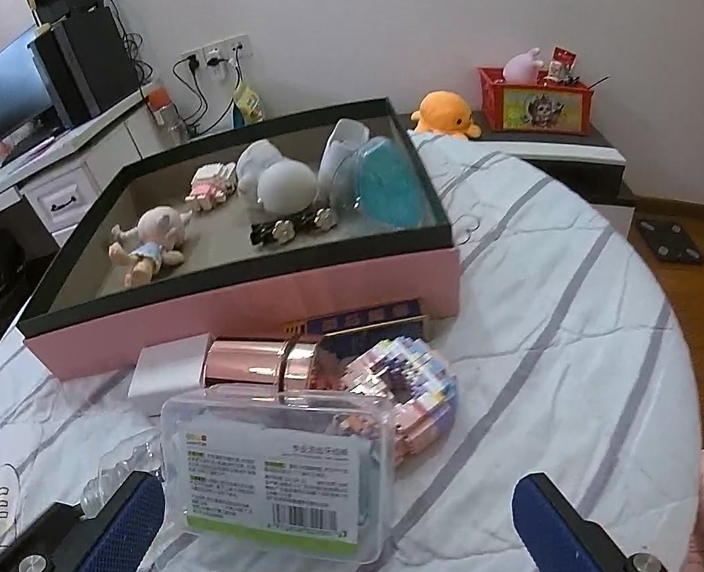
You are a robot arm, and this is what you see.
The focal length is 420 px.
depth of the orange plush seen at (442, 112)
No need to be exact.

~107 centimeters

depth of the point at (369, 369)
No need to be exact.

~19 centimeters

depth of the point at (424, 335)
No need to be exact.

~21 centimeters

